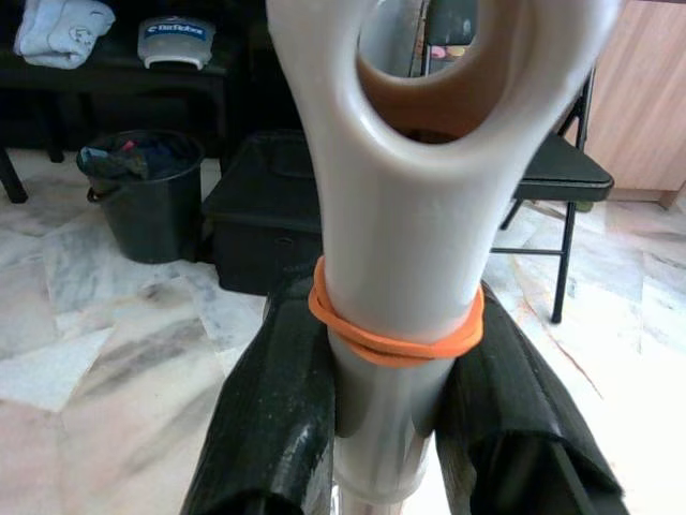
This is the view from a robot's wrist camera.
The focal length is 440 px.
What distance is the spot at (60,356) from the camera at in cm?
It's 93.7 cm away.
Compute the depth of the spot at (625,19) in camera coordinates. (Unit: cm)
125.1 cm or so.
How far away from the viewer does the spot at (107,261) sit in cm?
It's 117.1 cm away.
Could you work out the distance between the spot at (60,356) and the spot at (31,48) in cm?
It comes to 70.2 cm.
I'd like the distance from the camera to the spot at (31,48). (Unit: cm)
The depth is 100.0 cm.
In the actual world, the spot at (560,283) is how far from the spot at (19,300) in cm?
My estimate is 133.9 cm.
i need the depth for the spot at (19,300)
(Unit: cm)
Around 103.8 cm.
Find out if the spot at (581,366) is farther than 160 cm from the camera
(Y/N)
N.
